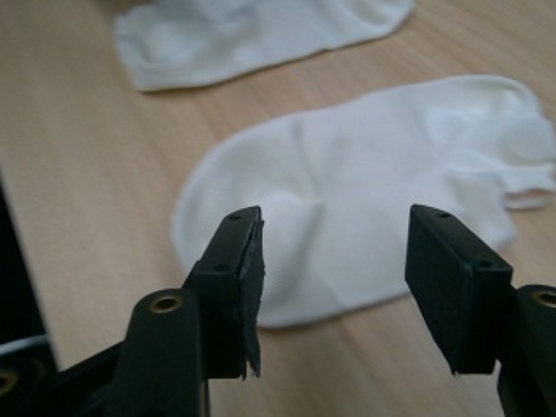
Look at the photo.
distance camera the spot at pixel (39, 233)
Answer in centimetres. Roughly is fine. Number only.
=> 15
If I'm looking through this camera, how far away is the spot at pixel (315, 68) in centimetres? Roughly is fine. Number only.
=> 19
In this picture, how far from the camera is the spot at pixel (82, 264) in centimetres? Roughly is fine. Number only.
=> 14
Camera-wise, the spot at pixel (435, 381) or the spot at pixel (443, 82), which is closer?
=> spot at pixel (435, 381)
